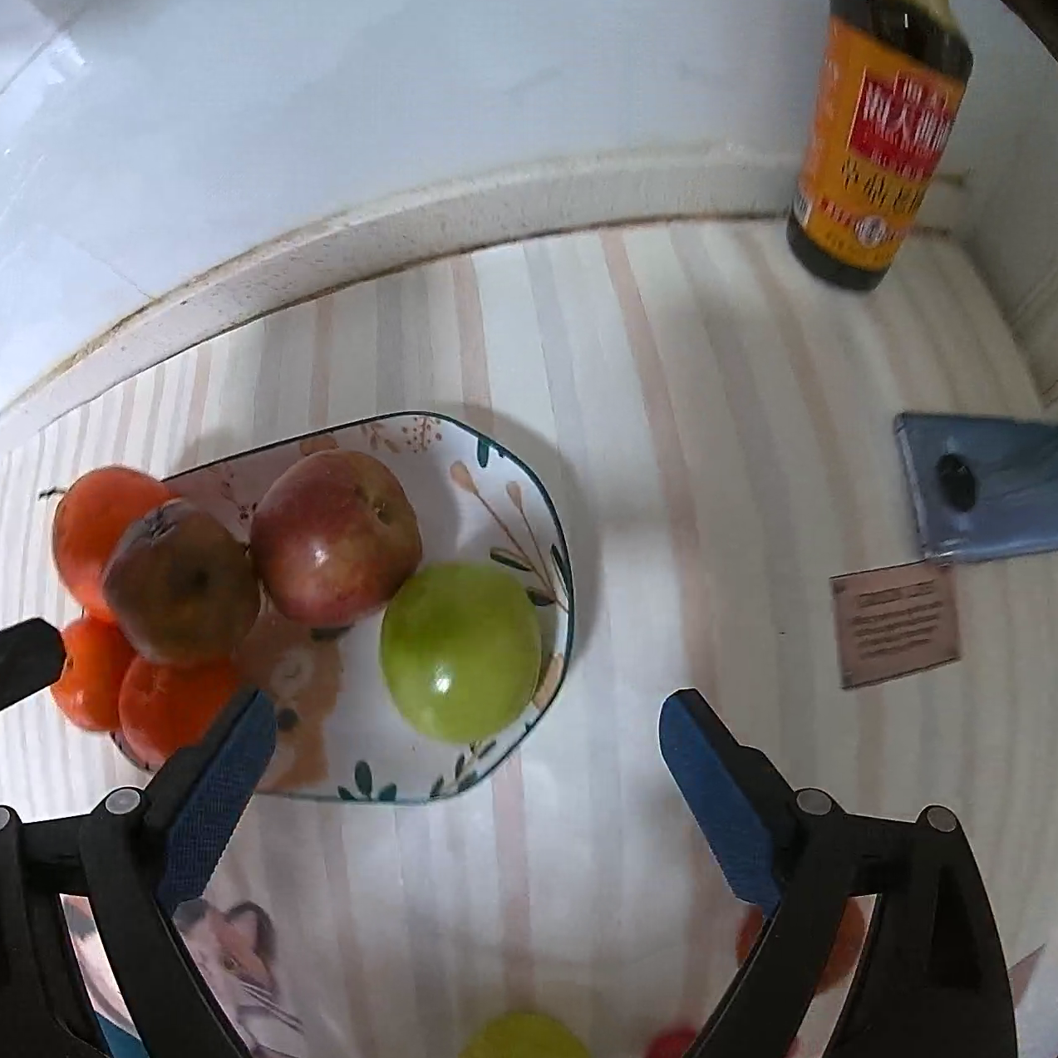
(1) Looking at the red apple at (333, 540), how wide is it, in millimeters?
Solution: 61mm wide.
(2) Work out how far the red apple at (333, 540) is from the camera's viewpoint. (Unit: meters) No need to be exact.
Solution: It's 0.17m away.
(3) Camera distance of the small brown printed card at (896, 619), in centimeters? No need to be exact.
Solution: 17cm.
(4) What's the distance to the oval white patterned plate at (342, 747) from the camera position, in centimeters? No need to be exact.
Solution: It's 21cm away.
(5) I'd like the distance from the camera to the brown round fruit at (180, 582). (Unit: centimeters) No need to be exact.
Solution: About 16cm from the camera.
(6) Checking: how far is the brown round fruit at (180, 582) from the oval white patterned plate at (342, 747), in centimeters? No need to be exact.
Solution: I'd say 10cm.
